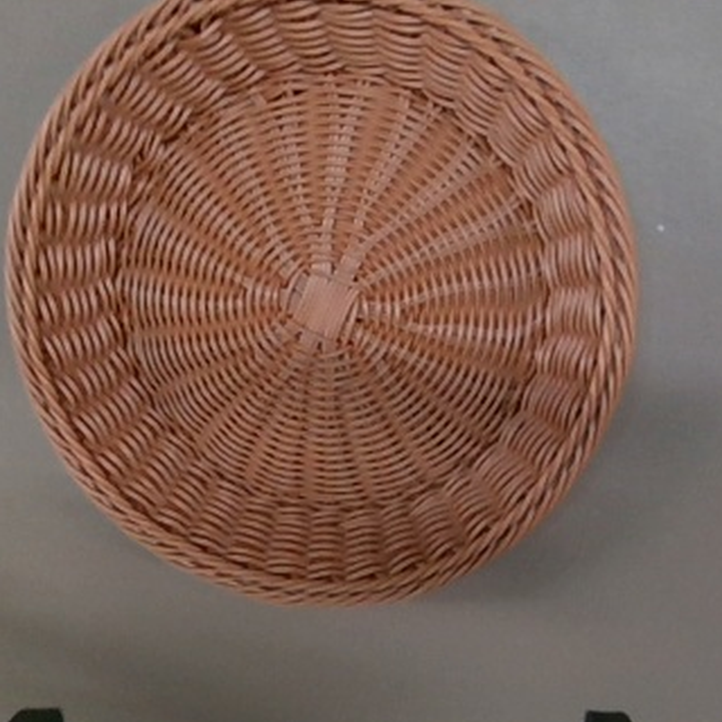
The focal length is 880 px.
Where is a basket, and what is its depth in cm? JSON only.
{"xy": [323, 249], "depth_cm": 43.3}
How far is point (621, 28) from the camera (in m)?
0.40
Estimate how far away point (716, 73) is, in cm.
40.2
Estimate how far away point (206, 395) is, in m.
0.46
